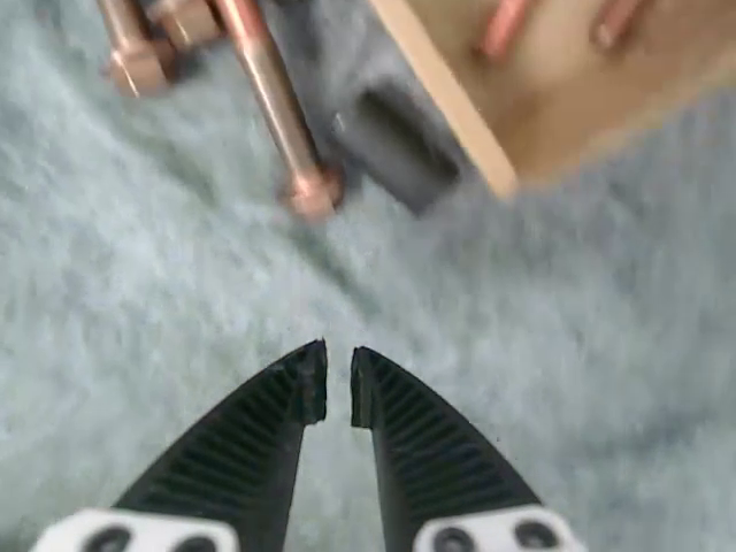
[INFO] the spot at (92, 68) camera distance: 14.0 cm
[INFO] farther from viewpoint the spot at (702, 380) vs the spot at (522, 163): the spot at (702, 380)
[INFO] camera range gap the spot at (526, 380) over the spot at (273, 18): 4.3 cm
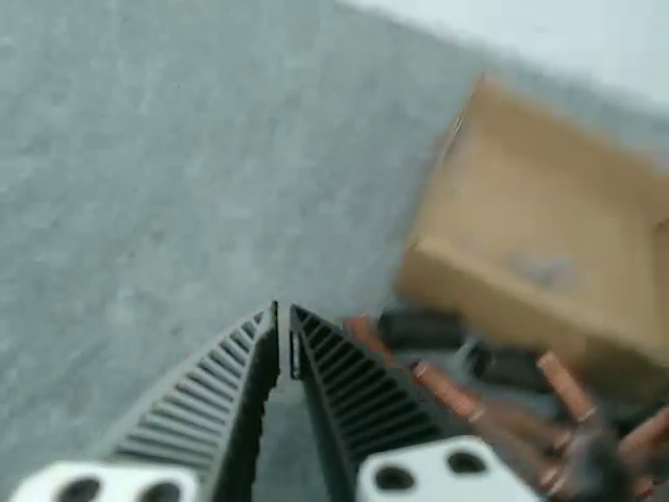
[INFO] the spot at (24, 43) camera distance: 29.7 cm
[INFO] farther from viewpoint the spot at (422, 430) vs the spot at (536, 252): the spot at (536, 252)
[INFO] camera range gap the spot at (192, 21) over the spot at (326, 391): 26.0 cm
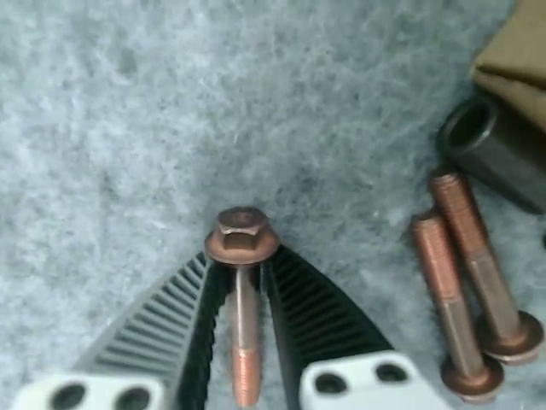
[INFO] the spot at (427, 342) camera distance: 13.0 cm
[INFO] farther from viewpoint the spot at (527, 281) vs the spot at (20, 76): the spot at (527, 281)
